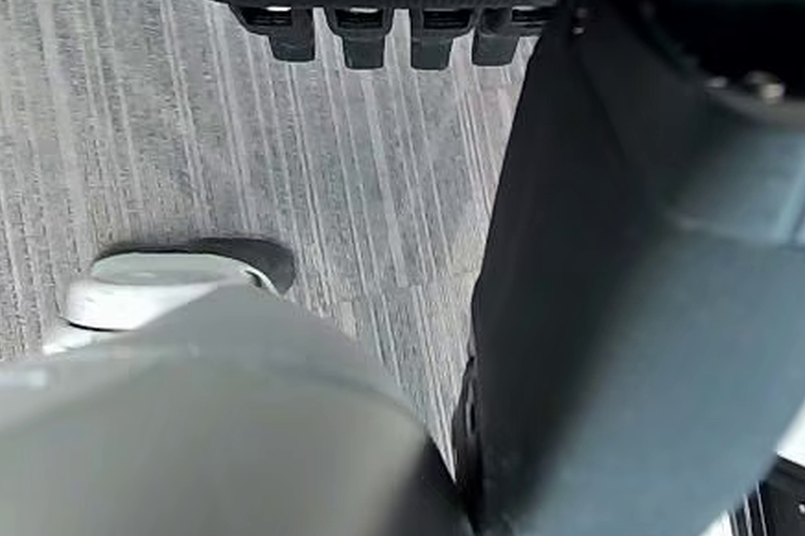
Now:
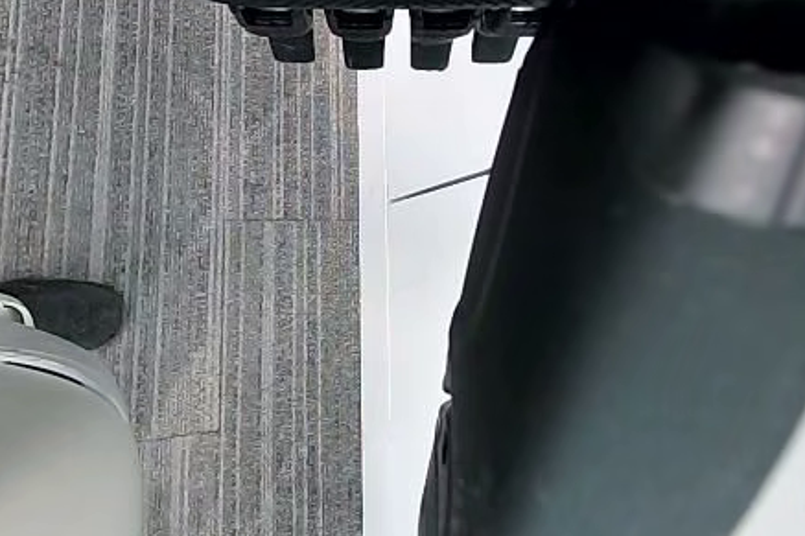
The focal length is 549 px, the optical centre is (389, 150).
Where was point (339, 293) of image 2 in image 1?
hidden
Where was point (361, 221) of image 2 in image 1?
hidden
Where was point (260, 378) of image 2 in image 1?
hidden
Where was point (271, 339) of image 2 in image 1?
hidden
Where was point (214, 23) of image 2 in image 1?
out of view
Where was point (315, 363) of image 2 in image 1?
hidden
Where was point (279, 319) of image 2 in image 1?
hidden
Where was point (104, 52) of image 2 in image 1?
out of view
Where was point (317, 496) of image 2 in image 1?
hidden
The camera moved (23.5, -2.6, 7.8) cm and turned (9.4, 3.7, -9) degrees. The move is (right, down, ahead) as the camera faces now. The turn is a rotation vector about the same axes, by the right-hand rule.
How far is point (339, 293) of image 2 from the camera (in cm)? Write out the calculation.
Same point in image 1: hidden, so can't triangulate
Depth by eye: about 64.3 cm
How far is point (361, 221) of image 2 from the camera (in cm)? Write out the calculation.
Same point in image 1: hidden, so can't triangulate
Depth by eye: about 63.9 cm
